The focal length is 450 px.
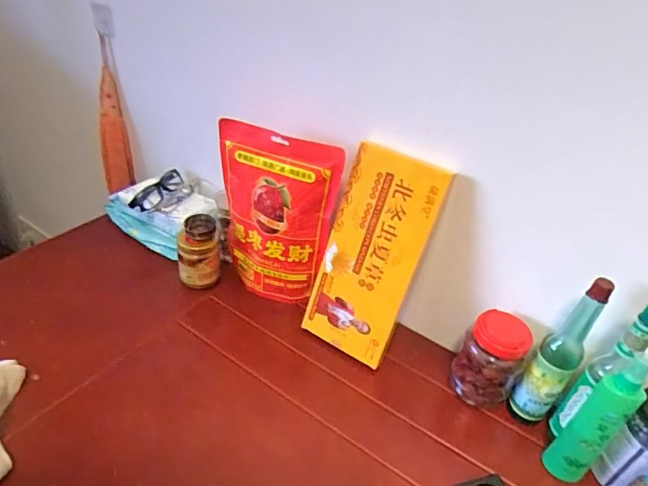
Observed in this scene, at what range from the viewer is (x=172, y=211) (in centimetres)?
81.7

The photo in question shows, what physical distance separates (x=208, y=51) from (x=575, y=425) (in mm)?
764

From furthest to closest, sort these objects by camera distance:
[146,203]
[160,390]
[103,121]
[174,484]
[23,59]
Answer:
[23,59], [103,121], [146,203], [160,390], [174,484]

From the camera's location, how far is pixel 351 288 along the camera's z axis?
65.9cm

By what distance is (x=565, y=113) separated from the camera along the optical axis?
601 millimetres

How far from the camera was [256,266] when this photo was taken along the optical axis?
73.8 cm

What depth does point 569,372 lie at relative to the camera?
1.824ft

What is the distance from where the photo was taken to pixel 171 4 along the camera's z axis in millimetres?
657

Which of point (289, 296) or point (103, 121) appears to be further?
point (103, 121)

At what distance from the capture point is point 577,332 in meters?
0.546

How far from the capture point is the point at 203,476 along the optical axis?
0.554 m

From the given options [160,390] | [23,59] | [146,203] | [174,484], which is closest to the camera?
[174,484]

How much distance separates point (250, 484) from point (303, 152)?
0.428 metres

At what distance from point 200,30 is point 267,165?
0.249 metres

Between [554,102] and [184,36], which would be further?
[184,36]

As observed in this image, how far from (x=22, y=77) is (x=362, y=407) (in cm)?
115.8

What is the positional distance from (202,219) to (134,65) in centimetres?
43.0

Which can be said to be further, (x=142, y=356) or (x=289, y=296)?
(x=289, y=296)

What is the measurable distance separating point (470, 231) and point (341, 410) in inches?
11.89

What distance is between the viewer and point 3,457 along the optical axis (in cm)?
49.6

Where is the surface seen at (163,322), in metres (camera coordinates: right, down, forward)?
(-0.254, 0.126, 0.720)

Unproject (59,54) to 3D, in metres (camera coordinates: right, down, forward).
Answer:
(-0.596, -0.425, 1.023)

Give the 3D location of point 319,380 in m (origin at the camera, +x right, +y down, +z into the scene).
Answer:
(-0.006, 0.194, 0.638)
